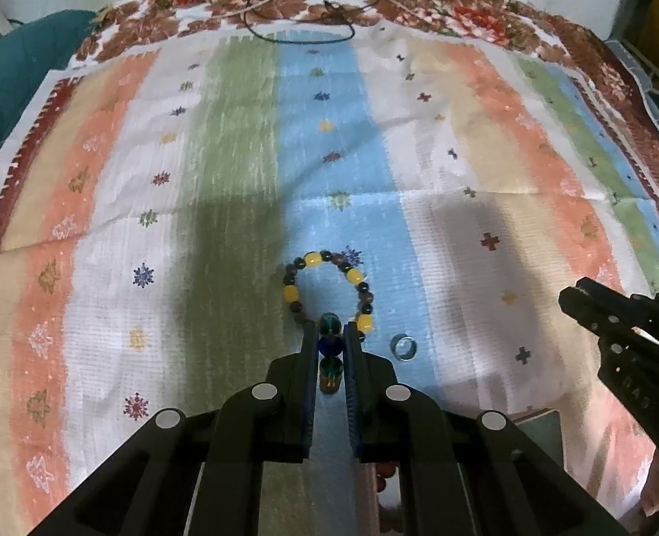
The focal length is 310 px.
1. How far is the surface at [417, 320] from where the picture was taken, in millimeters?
248 mm
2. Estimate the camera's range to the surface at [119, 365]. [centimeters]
20.8 cm
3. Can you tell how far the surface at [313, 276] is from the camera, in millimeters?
259 mm
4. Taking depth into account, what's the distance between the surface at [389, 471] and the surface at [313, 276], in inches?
6.6 in
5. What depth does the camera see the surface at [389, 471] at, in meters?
0.185 m
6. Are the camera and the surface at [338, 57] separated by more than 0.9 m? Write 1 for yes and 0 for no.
0
